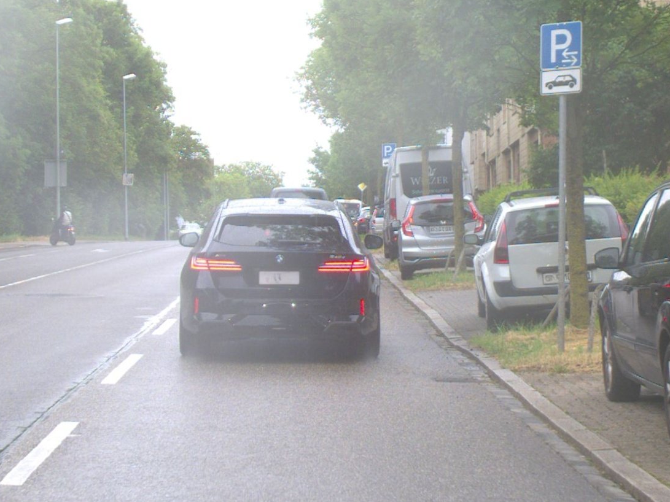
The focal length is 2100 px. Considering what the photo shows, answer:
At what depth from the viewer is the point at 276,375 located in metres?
18.3

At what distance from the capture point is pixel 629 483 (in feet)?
38.2

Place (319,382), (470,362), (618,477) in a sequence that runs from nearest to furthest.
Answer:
1. (618,477)
2. (319,382)
3. (470,362)

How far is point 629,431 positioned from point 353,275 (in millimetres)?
5279

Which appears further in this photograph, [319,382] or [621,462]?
[319,382]

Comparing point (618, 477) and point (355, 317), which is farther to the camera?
point (355, 317)

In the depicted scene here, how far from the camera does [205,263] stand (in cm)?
1870

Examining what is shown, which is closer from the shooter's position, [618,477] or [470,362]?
[618,477]

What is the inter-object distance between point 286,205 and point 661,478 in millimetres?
7816

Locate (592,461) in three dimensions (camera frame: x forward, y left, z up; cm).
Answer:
(1259, -153, -124)

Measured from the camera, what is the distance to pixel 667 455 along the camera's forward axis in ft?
41.3

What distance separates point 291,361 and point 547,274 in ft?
15.9

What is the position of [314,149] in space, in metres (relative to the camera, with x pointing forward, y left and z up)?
(18.76, 0.18, 0.90)

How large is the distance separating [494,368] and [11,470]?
316 inches

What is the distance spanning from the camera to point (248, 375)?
18.3 meters

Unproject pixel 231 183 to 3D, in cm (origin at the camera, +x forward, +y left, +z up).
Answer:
(1875, 92, 60)

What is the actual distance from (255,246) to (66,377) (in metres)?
2.18

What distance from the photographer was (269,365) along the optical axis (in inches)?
737

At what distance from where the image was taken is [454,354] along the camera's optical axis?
68.1ft

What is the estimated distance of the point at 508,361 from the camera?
19.5 m

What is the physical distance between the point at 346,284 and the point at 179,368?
1.66 m

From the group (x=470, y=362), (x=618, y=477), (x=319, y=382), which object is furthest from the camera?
(x=470, y=362)

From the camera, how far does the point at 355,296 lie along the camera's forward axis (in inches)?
737
